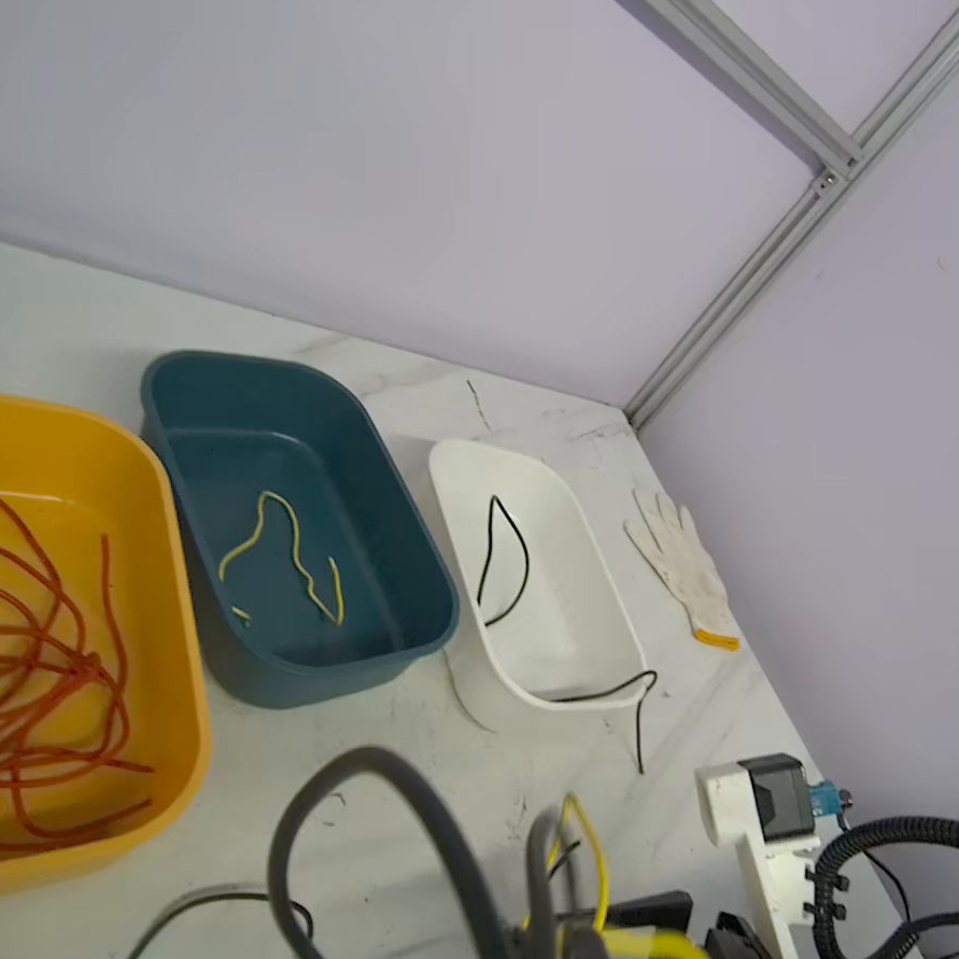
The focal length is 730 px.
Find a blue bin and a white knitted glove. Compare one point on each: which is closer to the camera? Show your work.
Blue bin: at (253, 425), depth ≈ 56.3 cm
White knitted glove: at (662, 537), depth ≈ 86.7 cm
Depths: 56.3 < 86.7
Answer: blue bin
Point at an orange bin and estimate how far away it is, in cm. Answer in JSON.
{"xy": [73, 470], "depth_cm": 43.5}
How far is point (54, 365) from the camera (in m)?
0.50
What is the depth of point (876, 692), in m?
0.82
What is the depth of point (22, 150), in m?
0.53
